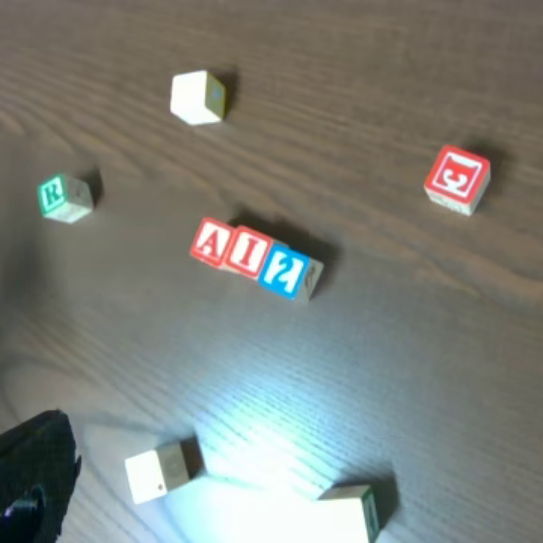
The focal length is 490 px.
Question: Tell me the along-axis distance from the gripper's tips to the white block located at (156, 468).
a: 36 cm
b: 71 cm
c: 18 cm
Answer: c

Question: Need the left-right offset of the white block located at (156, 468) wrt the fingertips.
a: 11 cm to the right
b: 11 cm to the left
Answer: b

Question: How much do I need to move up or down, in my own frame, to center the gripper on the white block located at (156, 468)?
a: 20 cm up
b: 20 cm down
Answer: b

